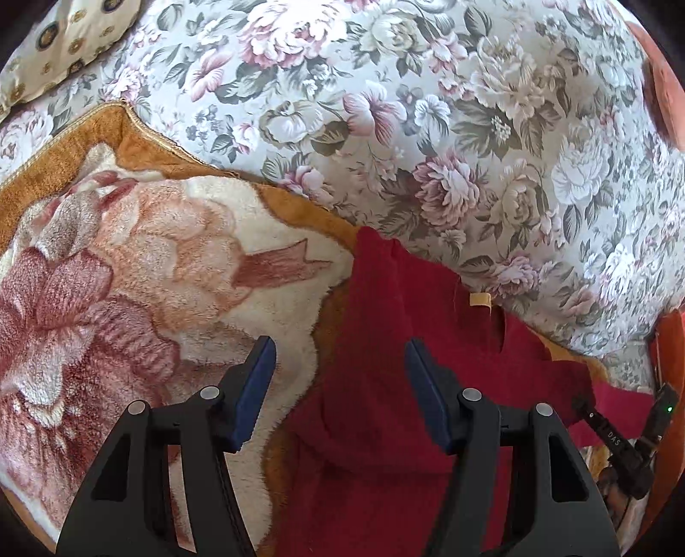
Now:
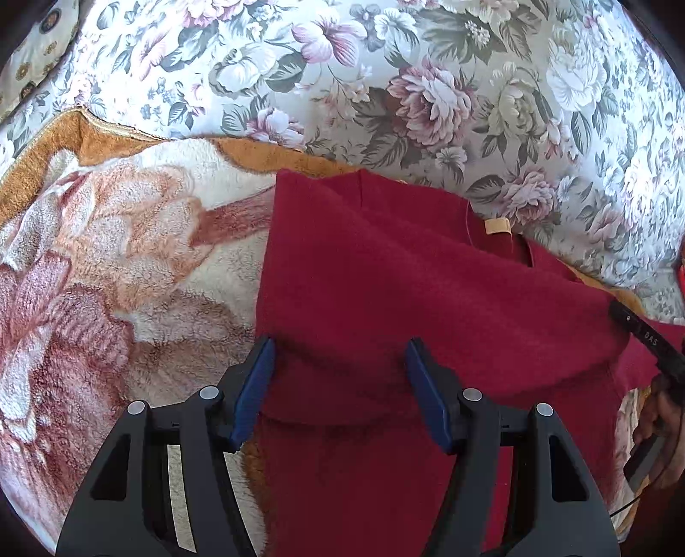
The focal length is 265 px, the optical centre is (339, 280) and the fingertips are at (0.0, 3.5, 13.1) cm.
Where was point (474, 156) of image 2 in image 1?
[472, 239]
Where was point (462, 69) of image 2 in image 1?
[479, 163]
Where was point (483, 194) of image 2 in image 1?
[473, 270]
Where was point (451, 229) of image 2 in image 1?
[441, 297]
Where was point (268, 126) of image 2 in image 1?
[304, 181]
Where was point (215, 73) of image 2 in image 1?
[267, 119]
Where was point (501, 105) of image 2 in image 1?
[505, 198]
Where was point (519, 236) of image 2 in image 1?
[497, 308]
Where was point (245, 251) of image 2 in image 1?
[278, 299]
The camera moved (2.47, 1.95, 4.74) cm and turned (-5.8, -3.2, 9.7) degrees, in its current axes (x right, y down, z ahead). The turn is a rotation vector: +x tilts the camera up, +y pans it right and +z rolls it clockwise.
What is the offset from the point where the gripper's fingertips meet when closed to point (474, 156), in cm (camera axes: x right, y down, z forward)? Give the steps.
In image 1: (472, 239)
Lens distortion: too large to triangulate
Estimated depth ≈ 21.0 cm
Right of the camera ≈ 13.0 cm
Down from the camera ≈ -11.9 cm
Offset = (right, down, depth) − fingertips = (13.0, -11.9, 21.0) − (0.0, 3.5, 13.1) = (13.0, -15.4, 7.9) cm
Would the fingertips close on that exact spot? no
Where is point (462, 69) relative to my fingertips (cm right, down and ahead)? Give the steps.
In image 1: (479, 163)
Lens distortion: too large to triangulate
Estimated depth ≈ 16.0 cm
Right of the camera ≈ 11.0 cm
Down from the camera ≈ -18.9 cm
Offset = (right, down, depth) − fingertips = (11.0, -18.9, 16.0) − (0.0, 3.5, 13.1) = (11.0, -22.4, 2.9) cm
Would the fingertips close on that exact spot? no
